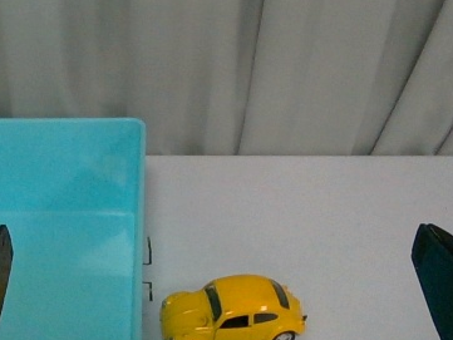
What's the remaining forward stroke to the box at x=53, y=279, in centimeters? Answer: In the gripper's forward direction, the gap from the tips to the box at x=53, y=279 measures 21.7cm.
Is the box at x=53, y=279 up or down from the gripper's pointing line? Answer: In the end effector's frame, pointing straight at the box at x=53, y=279 requires the gripper to move down.
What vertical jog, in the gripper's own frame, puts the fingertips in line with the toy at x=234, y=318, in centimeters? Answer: In the tool frame, the vertical correction needed to align with the toy at x=234, y=318 is 22.1cm down.
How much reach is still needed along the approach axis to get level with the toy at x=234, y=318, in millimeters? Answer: Only counting the approach direction, the toy at x=234, y=318 is forward of the fingertip plane by 155mm.
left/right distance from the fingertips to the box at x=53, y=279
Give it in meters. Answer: Measured left/right from the fingertips, the box at x=53, y=279 sits 0.096m left.
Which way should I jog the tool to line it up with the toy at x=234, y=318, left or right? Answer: In this image, the toy at x=234, y=318 sits on the gripper's right.
